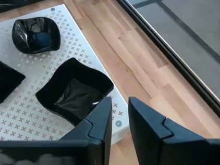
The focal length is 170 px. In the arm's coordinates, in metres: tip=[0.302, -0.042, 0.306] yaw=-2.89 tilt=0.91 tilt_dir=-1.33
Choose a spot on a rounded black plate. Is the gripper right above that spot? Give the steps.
Rounded black plate: at (35, 34)
Going straight down, the gripper lands at: (111, 158)
Offset right in the picture ≈ -0.143 m
Offset up in the picture ≈ 0.191 m
Picture right, in the arm's axes = (cos(yaw), sin(yaw)) = (cos(-2.89), sin(-2.89)) = (-0.969, -0.249)
Picture up, in the arm's axes = (-sin(yaw), cos(yaw)) = (0.249, -0.969)
Move = offset right · picture right + offset up · picture up = -0.143 · (-0.969, -0.249) + 0.191 · (0.249, -0.969) = (0.186, -0.149) m
Target = tip + move = (0.302, -0.042) + (0.186, -0.149) = (0.488, -0.191) m
Length of the move = √(0.186² + (-0.149)²) = 0.238 m
Lined up (within 0.02 m)? 0.238 ≥ 0.02, so no
